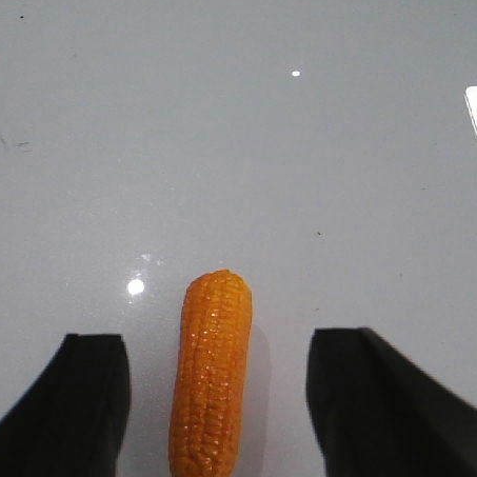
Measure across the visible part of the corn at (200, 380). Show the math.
Physical span ≈ 4.0 cm
Endpoints: (176, 378), (245, 386)
Span in pixels = √((245 - 176)² + (386 - 378)²) = 69 px
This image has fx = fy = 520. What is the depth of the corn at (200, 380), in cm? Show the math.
Depth = focal length × physical span / span in pixels = 520 × 4.0 / 69 = 30.1 cm
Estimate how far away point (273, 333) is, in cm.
34.9
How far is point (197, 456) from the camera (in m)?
0.270
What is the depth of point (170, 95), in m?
0.509
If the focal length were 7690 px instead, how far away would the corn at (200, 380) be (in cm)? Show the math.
Depth = focal length × physical span / span in pixels = 7690 × 4.0 / 69 = 445.8 cm
